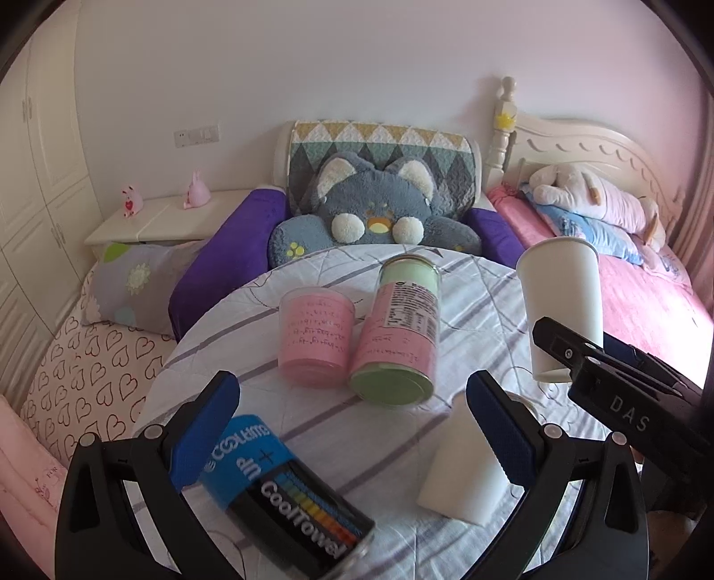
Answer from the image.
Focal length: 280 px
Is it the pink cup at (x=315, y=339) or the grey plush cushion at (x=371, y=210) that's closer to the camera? the pink cup
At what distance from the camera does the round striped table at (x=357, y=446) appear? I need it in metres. 0.188 metres
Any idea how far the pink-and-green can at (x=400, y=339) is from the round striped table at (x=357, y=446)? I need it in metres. 0.090 metres
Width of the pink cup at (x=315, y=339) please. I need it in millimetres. 60 millimetres
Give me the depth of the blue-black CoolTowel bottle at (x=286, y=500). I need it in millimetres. 110 millimetres
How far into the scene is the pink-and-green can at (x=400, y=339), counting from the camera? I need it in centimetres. 19.0 centimetres
